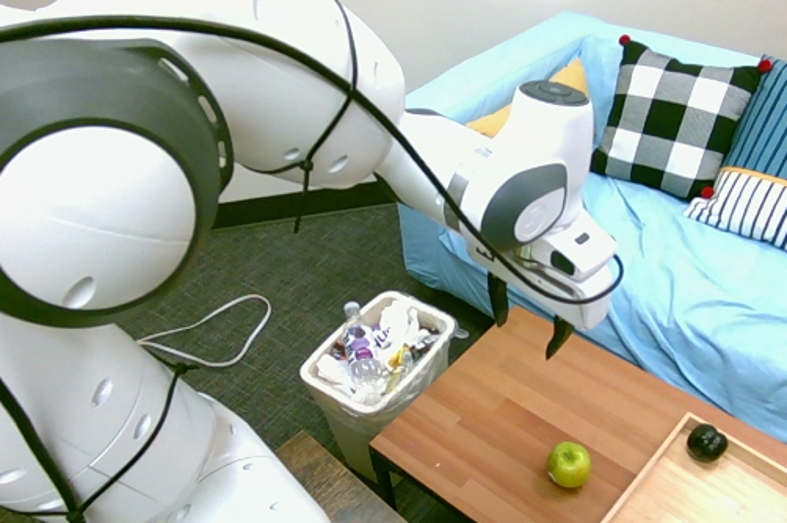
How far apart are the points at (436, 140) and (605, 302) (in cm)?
27.1
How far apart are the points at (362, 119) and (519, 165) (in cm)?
23.0
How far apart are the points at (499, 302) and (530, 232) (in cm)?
25.5
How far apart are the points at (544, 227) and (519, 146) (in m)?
0.083
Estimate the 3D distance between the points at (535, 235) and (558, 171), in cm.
6.4
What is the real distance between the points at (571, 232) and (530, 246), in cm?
4.7
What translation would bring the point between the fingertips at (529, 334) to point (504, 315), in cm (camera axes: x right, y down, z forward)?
-3.4, -2.6, 0.4
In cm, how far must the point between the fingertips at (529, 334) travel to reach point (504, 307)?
5.1
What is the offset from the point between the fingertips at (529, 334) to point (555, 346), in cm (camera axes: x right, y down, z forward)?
3.0, 1.7, -4.4
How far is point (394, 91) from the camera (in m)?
0.376
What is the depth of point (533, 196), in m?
0.568
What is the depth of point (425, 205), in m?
0.626
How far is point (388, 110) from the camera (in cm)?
37.7
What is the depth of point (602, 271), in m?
0.694
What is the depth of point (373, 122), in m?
0.373
